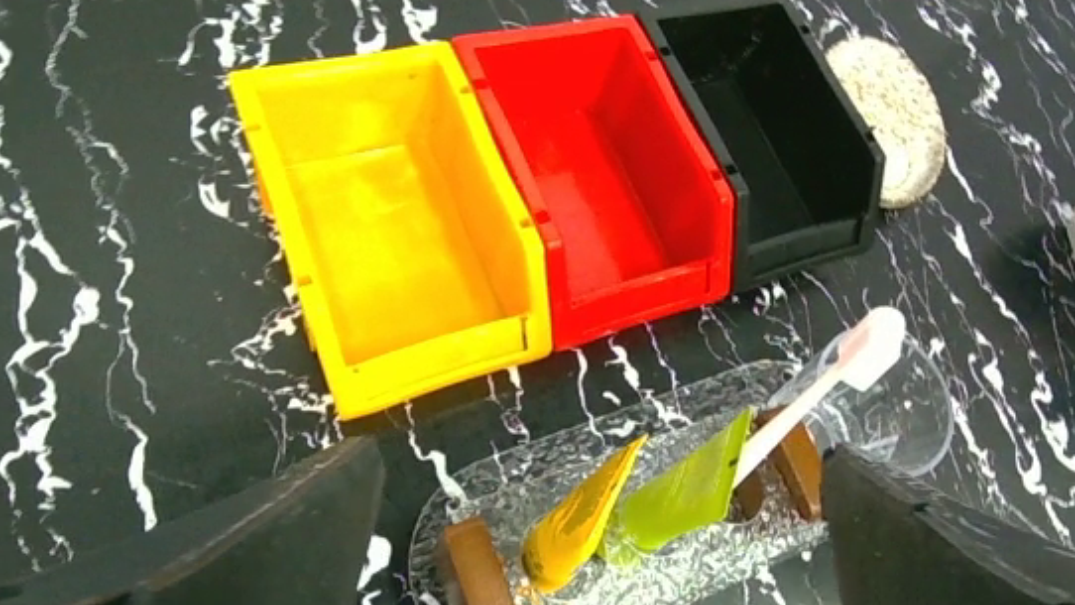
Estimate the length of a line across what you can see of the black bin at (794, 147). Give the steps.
Actual size: about 18.1 cm
Edge pixels: (734, 7), (821, 260)
Size in the image = sqrt((821 - 734)^2 + (260 - 7)^2) = 268 px
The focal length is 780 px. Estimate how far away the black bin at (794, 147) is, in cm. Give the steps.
Depth = focal length * actual size / size in the image = 780 * 18.1 / 268 = 52.7 cm
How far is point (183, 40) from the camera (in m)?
0.478
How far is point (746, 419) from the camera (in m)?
0.295
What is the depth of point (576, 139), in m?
0.528
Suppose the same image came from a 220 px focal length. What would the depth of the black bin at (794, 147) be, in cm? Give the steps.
Depth = focal length * actual size / size in the image = 220 * 18.1 / 268 = 14.9 cm
